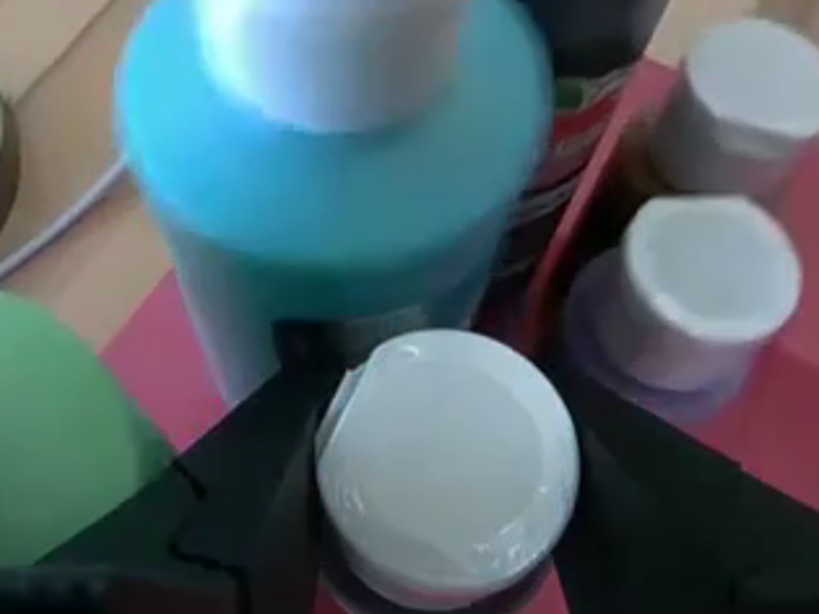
grip width for the small white-capped bottle near (443, 464) (cm): 3
sensor-to-small white-capped bottle near (443, 464) distance (cm): 9
the teal bottle near (334, 165) to the small white-capped bottle near (443, 464) straight line (cm): 3
the teal bottle near (334, 165) depth from viewpoint (cm): 9
